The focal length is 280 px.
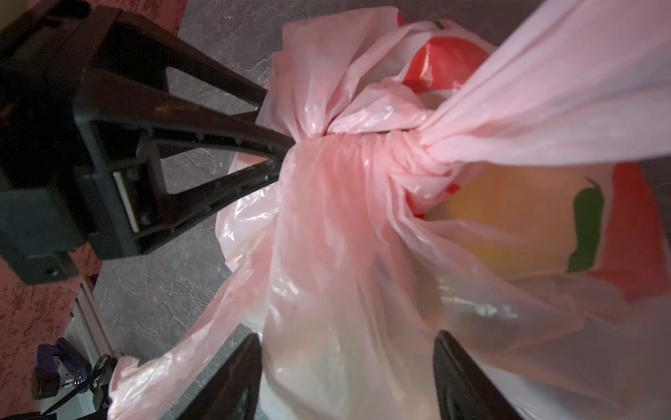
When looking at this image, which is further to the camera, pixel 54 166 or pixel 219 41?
pixel 219 41

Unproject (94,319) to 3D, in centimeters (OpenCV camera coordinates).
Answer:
(-43.2, 18.2, 52.5)

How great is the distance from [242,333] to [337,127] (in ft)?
0.872

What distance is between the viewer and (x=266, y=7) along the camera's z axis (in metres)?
0.353

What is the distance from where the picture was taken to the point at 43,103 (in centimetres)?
8.6

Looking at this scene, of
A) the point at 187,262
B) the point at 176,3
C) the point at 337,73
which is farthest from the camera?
the point at 176,3

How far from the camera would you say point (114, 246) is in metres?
0.107

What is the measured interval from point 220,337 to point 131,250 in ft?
0.185

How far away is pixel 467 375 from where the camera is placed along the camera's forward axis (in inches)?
2.90

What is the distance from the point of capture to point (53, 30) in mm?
95

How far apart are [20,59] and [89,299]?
62.1 cm

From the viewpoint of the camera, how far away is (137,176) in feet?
0.330

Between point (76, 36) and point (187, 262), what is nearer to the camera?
point (76, 36)

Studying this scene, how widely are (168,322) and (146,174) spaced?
0.359m

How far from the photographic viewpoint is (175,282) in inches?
15.45

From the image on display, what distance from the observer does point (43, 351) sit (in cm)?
52.4

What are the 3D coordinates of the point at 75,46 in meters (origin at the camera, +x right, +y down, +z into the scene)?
(-0.087, -0.051, 0.092)

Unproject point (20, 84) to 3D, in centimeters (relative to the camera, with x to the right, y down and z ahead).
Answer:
(-9.3, -3.5, 8.3)

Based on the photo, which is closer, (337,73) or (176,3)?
(337,73)

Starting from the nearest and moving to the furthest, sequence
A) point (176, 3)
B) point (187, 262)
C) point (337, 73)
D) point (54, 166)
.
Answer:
point (54, 166), point (337, 73), point (187, 262), point (176, 3)

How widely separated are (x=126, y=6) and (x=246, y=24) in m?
0.283

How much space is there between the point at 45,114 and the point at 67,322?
718mm

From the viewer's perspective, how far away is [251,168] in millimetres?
132
